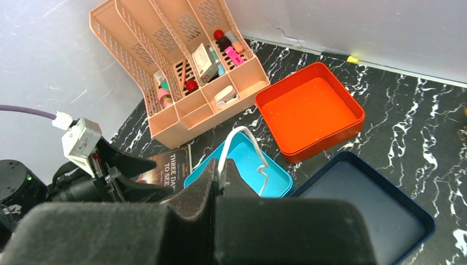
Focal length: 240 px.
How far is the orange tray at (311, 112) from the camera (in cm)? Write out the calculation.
Actual size ~ 19.7 cm
Edge pixels: (292, 74), (330, 147)
Apparent size = sqrt((330 - 292)**2 + (147 - 74)**2) = 82 px
Depth = focal length * actual size / apparent size = 240 * 19.7 / 82 = 57.7 cm
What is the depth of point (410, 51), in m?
0.51
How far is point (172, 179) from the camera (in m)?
0.61
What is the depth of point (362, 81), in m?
0.56
